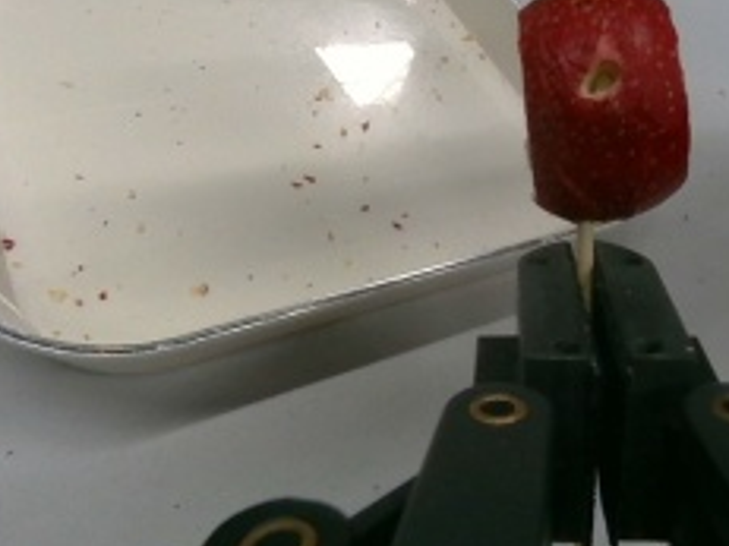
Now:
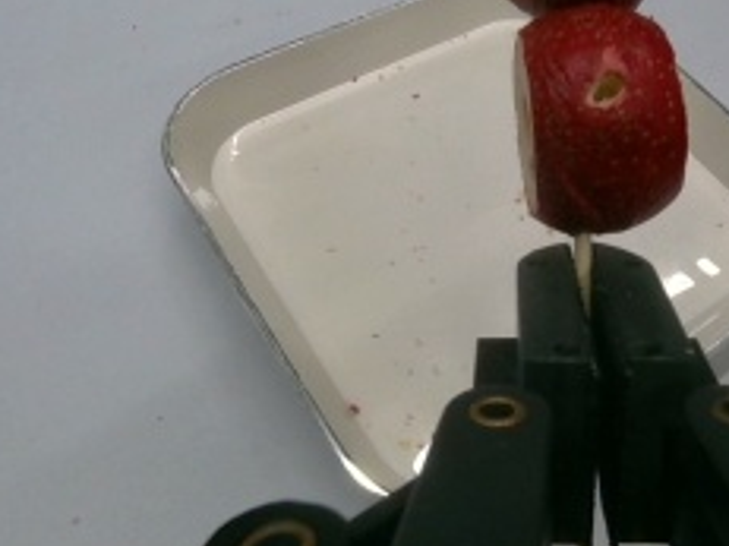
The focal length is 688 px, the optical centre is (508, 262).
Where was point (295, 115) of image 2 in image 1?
out of view
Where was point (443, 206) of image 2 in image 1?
[228, 84]
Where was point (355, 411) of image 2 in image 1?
[7, 254]
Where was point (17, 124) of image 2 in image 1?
out of view
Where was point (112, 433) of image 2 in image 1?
out of view
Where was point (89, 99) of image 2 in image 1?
out of view
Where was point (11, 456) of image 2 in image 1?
out of view
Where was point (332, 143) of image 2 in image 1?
out of view
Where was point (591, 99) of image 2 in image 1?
moved
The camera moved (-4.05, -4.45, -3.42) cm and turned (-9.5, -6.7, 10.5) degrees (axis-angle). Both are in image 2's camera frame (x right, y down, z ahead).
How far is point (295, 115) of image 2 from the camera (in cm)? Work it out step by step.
Same point in image 1: out of view, so can't triangulate
Depth by eye ≈ 21.8 cm
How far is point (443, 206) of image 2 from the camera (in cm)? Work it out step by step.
Same point in image 1: (228, 84)
Lens distortion: small
With the camera's turn undone = (228, 84) rotated by (9.5, 6.7, -10.5) degrees = (268, 16)
Parallax in y = 16 − 206 = -190 px
Pixels from centre = 16 − 262 = -246 px
Depth = (focal length × move down − pixels from centre × move ahead) ÷ parallax = (688 × (-4.45) − (-246) × (-3.42)) ÷ (-190) = (-3061.6 − 841.32) ÷ (-190) = -3902.92 ÷ (-190) = 20.5 cm
